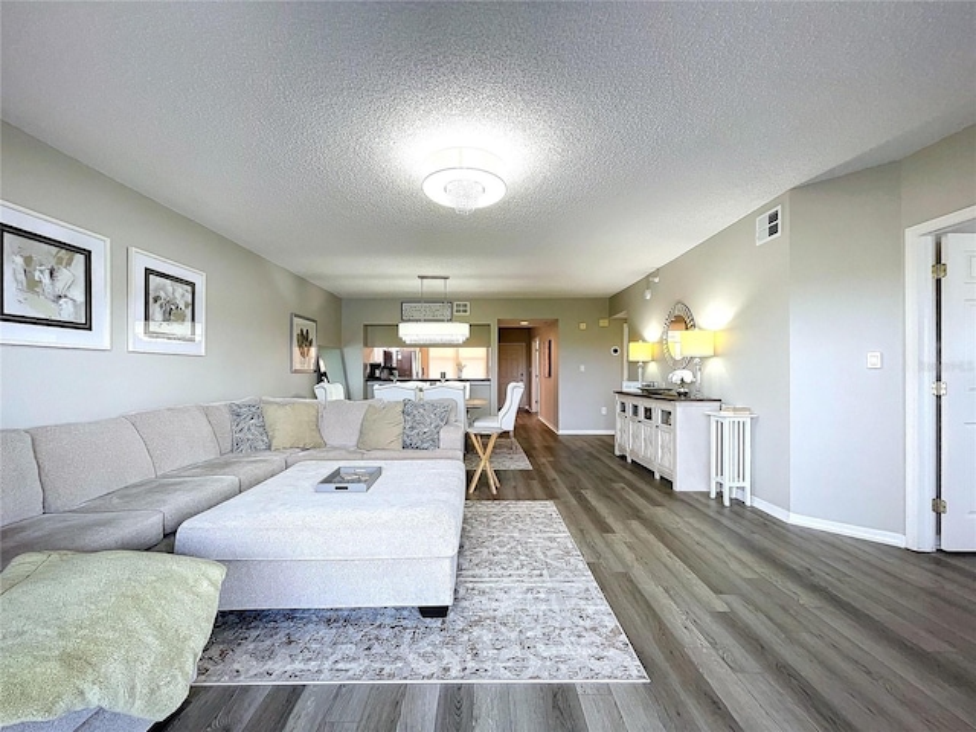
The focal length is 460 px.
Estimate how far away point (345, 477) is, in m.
2.533
